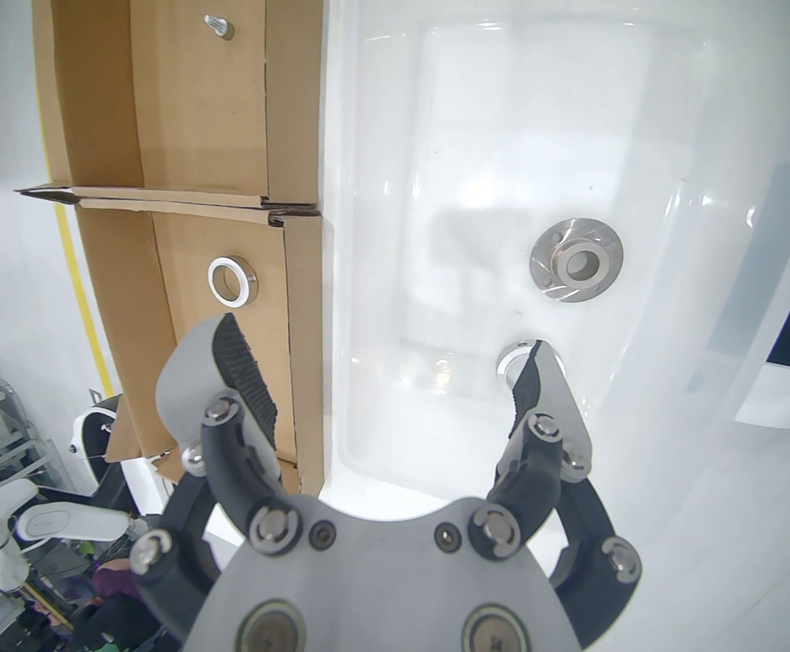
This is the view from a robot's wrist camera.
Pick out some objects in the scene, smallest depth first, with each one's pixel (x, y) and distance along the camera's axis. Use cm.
1. metal bolt: [496, 527]; 5.7 cm
2. metal bolt: [272, 526]; 5.8 cm
3. metal bolt: [623, 557]; 5.9 cm
4. metal bolt: [151, 546]; 6.1 cm
5. metal bolt: [219, 410]; 7.6 cm
6. metal bolt: [544, 424]; 8.0 cm
7. silver metal ring: [577, 260]; 18.5 cm
8. metal bolt: [223, 29]; 20.5 cm
9. silver metal ring: [511, 361]; 22.6 cm
10. cardboard box: [173, 131]; 25.7 cm
11. silver metal ring: [245, 276]; 27.1 cm

